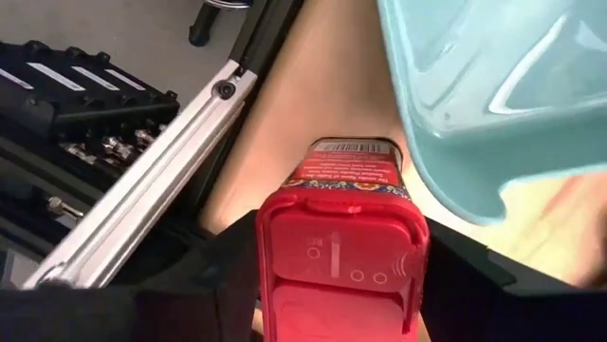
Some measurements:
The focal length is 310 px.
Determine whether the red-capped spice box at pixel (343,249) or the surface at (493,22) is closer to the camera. The red-capped spice box at pixel (343,249)
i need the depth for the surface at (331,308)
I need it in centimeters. Approximately 8.2 centimeters
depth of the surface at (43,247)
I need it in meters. Approximately 0.208 meters
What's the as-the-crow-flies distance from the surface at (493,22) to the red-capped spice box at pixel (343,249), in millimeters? Approximately 153 millimeters
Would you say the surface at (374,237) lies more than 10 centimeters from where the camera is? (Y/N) N
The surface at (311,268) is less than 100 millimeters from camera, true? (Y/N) Y
